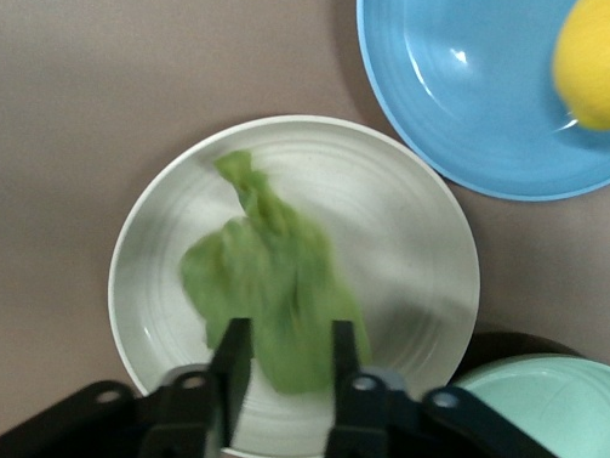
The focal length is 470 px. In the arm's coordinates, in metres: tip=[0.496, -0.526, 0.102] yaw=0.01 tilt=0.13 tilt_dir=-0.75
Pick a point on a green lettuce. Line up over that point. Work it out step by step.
Green lettuce: at (268, 294)
Where the gripper would land: (286, 281)
Offset right in the image ≈ -0.009 m
Offset up in the image ≈ -0.005 m
Image right, in the arm's axes = (cos(yaw), sin(yaw)) = (cos(0.01), sin(0.01)) = (1.000, 0.010)
Image up, in the arm's axes = (-sin(yaw), cos(yaw)) = (-0.010, 1.000)
Move = offset right × image right + offset up × image up = -0.009 × (1.000, 0.010) + (-0.005) × (-0.010, 1.000) = (-0.009, -0.005) m
Target = tip + move = (0.496, -0.526) + (-0.009, -0.005) = (0.487, -0.531) m
Length of the move = √((-0.009)² + (-0.005)²) = 0.010 m
Lined up to begin with (within 0.02 m)? 0.010 < 0.02, so yes
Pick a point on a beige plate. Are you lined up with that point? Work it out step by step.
Beige plate: at (414, 239)
Where the gripper would land: (286, 281)
Offset right in the image ≈ 0.072 m
Offset up in the image ≈ 0.012 m
Image right, in the arm's axes = (cos(yaw), sin(yaw)) = (cos(0.01), sin(0.01)) = (1.000, 0.010)
Image up, in the arm's axes = (-sin(yaw), cos(yaw)) = (-0.010, 1.000)
Move = offset right × image right + offset up × image up = 0.072 × (1.000, 0.010) + 0.012 × (-0.010, 1.000) = (0.072, 0.013) m
Target = tip + move = (0.496, -0.526) + (0.072, 0.013) = (0.568, -0.513) m
Length of the move = √(0.072² + 0.013²) = 0.073 m
Lined up (within 0.02 m)? 0.073 ≥ 0.02, so no
